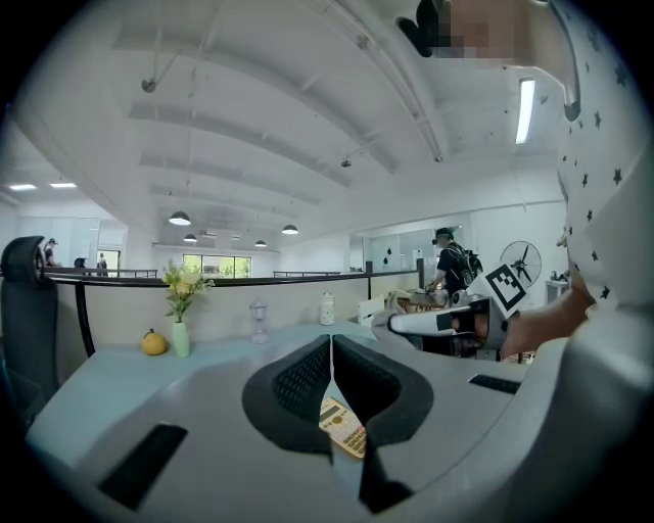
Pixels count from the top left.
<question>The spot at pixel (230, 344) — depth?
Options: 0.78 m | 0.52 m | 0.34 m</question>
<answer>0.52 m</answer>
<question>For my depth test, please say which of the spot at pixel (217, 258) and the spot at pixel (375, 308) is the farther object.
Options: the spot at pixel (375, 308) | the spot at pixel (217, 258)</question>
<answer>the spot at pixel (217, 258)</answer>
<question>At what distance from the camera does the spot at pixel (365, 254) appear?
Options: 2.00 m | 3.27 m | 5.37 m | 8.80 m</question>
<answer>5.37 m</answer>
